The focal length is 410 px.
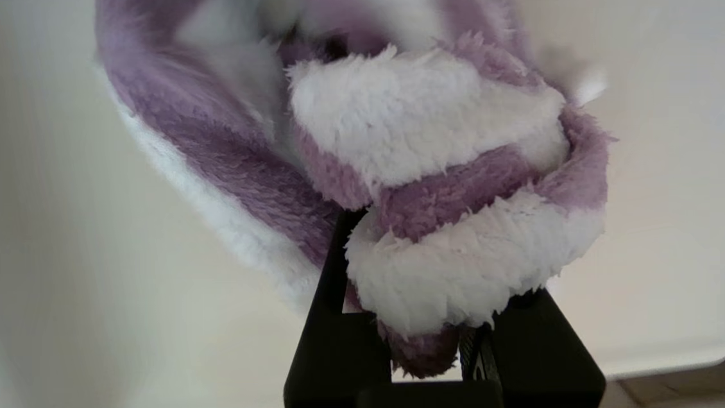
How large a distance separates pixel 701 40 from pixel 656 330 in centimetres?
15.9

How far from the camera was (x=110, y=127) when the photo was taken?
0.183 metres

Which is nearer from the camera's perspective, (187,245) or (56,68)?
(56,68)

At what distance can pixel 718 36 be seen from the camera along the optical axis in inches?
6.79

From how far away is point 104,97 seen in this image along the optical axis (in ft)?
0.586

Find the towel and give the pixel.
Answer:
(419, 113)

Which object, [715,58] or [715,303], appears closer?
[715,58]

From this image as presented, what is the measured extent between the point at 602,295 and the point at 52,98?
0.283 meters

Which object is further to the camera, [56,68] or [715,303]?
[715,303]

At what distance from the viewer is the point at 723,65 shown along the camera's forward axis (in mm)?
177

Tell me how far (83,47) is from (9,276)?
10.3cm

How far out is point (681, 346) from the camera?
9.27 inches

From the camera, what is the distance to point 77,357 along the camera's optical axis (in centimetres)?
21.8

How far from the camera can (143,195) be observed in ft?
0.641

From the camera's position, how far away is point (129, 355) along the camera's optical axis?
22.9 centimetres

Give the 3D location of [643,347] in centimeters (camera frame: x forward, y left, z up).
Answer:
(23.5, -16.7, -8.5)

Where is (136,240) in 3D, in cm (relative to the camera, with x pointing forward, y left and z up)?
(20.4, 10.9, -1.8)
